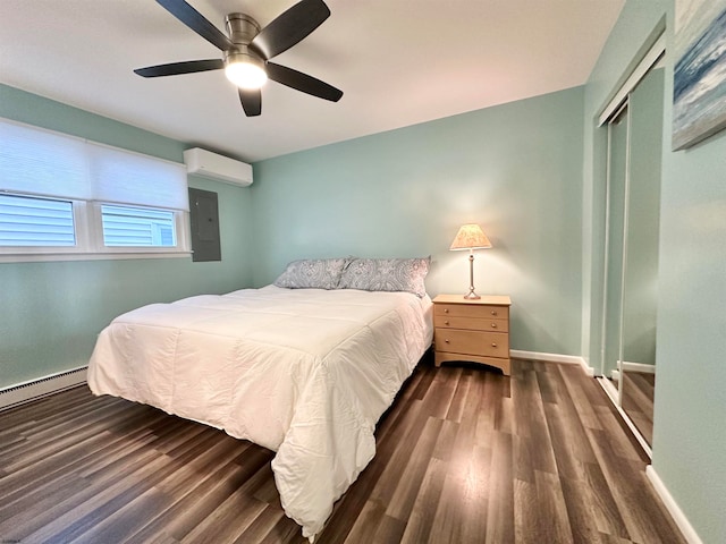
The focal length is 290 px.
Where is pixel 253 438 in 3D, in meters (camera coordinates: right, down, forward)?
(-0.52, 0.79, 1.37)

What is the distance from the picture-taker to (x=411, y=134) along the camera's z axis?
123 inches

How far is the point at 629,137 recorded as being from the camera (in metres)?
1.78

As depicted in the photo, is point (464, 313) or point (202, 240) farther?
point (202, 240)

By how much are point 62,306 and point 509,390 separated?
12.5 feet

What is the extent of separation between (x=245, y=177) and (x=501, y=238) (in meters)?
3.30

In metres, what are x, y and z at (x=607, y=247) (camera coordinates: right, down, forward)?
(1.84, -0.18, 2.16)

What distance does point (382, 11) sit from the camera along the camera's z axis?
63.9 inches

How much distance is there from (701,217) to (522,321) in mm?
1920

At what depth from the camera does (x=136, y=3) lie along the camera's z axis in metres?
1.51

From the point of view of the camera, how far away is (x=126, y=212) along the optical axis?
2.95 meters

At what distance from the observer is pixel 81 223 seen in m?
2.61

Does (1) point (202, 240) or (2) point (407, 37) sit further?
(1) point (202, 240)

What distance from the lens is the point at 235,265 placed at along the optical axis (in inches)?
160

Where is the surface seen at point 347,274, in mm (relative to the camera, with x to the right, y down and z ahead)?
(-166, 31, 3105)

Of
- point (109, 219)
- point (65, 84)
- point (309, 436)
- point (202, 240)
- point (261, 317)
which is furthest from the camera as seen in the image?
point (202, 240)

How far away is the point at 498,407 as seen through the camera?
1975 millimetres

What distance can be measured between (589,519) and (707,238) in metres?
1.14

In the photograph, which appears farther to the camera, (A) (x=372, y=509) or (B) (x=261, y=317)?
(B) (x=261, y=317)

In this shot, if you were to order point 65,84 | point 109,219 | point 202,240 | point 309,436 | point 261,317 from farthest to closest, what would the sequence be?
point 202,240, point 109,219, point 65,84, point 261,317, point 309,436

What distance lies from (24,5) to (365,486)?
3013 millimetres

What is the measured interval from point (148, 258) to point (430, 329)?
306 centimetres

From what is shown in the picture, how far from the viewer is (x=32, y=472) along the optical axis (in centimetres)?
149
